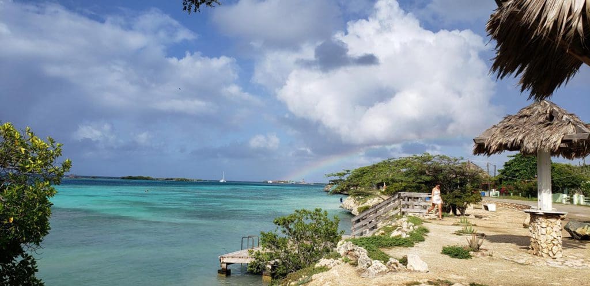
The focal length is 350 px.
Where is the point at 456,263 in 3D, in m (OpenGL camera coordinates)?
(3.48, -2.61, -7.68)

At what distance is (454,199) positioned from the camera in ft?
55.2

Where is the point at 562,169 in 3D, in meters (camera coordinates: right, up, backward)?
(25.81, -2.56, -34.28)

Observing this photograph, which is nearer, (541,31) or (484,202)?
(541,31)

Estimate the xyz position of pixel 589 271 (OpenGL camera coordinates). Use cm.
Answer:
(574, -251, -692)

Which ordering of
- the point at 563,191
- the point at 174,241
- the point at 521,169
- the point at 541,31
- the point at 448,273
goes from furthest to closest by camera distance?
the point at 521,169 → the point at 563,191 → the point at 174,241 → the point at 448,273 → the point at 541,31

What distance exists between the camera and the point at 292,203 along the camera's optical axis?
5400 centimetres

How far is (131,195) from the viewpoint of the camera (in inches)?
2618

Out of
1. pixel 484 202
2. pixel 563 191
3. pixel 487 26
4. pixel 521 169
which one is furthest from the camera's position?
pixel 521 169

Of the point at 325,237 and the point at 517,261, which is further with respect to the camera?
the point at 325,237

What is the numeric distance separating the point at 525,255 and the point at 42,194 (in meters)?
9.57

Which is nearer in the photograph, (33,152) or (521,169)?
(33,152)

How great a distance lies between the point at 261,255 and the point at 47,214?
8.36 m

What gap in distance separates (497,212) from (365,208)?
1313cm

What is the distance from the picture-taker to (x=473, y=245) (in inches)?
333

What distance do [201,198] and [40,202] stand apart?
57.7 metres

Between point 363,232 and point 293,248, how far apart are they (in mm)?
4743

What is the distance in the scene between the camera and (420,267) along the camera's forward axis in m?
6.96

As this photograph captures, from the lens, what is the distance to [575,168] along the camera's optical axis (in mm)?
34750

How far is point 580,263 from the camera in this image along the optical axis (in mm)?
7500

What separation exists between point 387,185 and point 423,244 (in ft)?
41.8

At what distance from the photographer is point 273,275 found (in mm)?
13492

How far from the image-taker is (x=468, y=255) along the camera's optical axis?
26.8 feet
